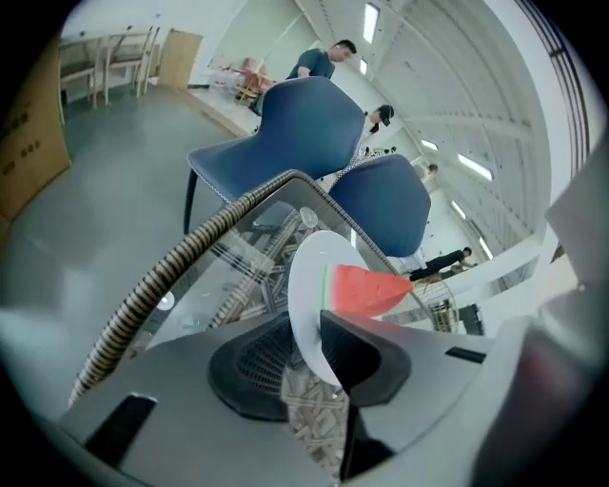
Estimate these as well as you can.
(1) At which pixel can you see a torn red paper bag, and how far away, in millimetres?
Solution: No torn red paper bag in view, so I can't say.
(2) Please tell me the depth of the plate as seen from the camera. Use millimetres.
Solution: 111 mm.
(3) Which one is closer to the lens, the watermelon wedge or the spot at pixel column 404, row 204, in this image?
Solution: The watermelon wedge.
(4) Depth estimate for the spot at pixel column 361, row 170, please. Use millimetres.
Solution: 404 mm.
